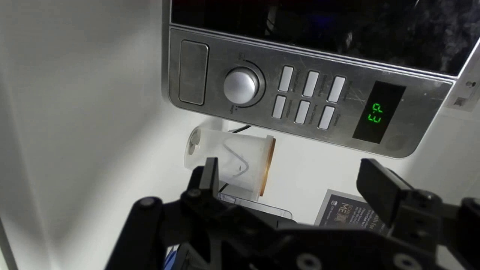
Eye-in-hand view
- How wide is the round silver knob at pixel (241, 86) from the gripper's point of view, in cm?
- 3.0cm
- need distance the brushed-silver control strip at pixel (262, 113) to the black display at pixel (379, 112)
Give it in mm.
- 97mm
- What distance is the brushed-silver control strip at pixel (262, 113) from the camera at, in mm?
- 249mm
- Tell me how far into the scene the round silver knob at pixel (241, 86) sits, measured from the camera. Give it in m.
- 0.232m
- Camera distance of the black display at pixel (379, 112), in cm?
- 22.6cm
